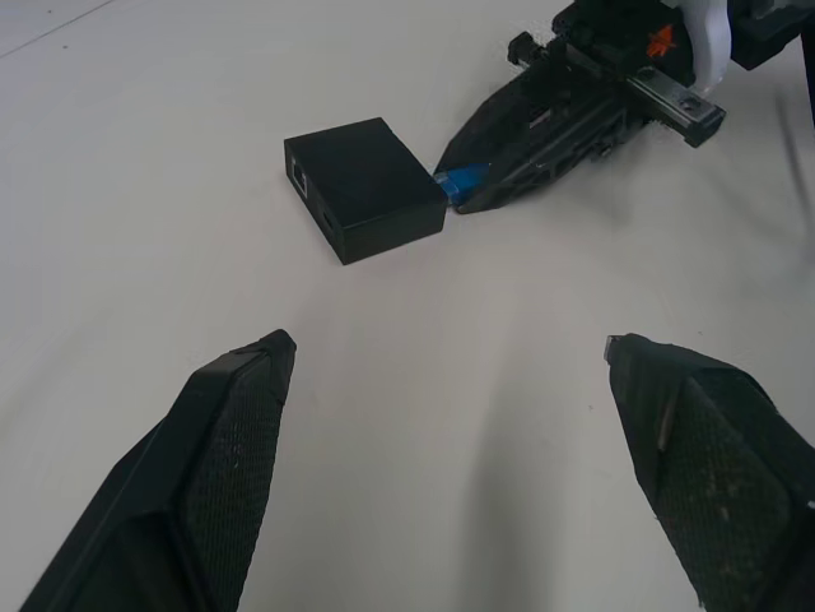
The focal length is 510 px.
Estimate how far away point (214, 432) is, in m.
0.07
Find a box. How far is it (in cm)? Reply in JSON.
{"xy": [366, 186], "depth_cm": 18.9}
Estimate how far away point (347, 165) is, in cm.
19.6
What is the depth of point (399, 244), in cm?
19.1
